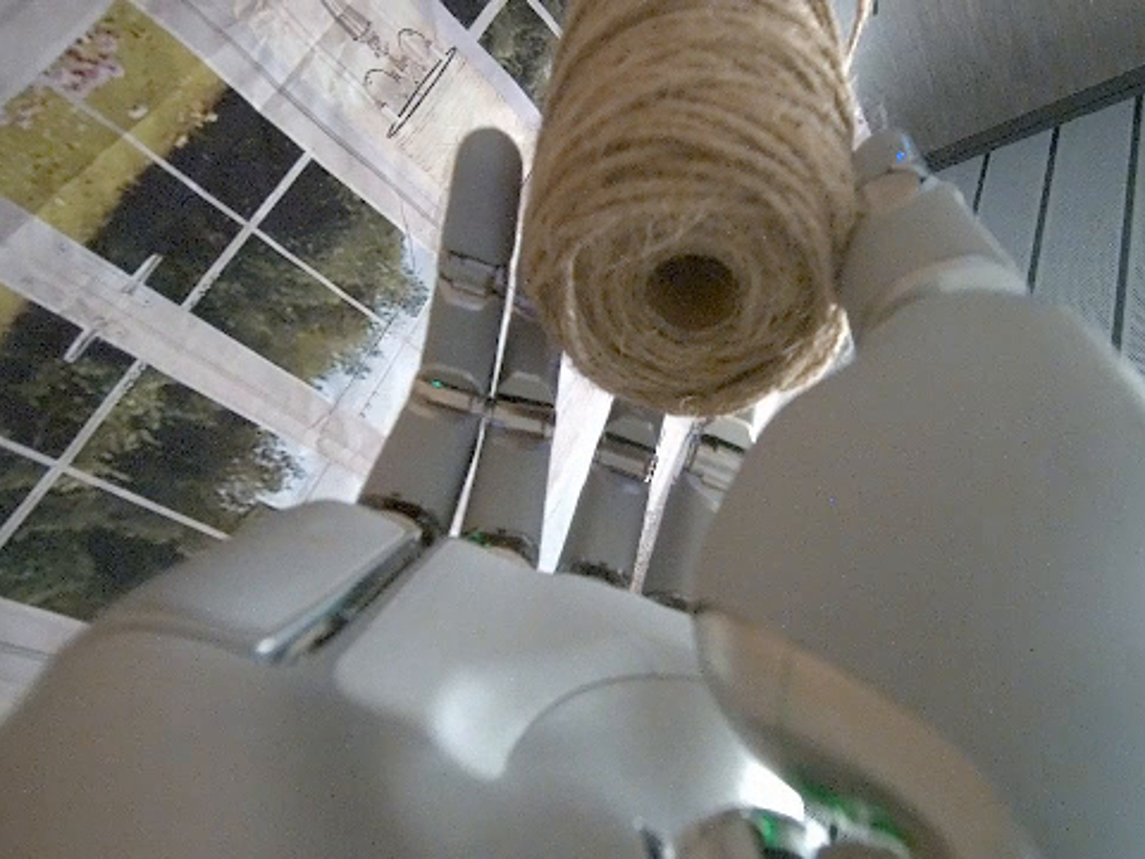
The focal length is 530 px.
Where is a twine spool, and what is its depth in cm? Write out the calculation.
Pixel: (690, 192)
Edges: (525, 208), (855, 208)
Apparent size = 855 - 525 = 330 px
Physical size ≈ 5.5 cm
Depth = focal length × physical size / apparent size = 530 × 5.5 / 330 = 8.8 cm
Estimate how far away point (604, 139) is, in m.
0.083
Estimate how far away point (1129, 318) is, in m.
1.325
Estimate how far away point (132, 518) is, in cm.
36.0
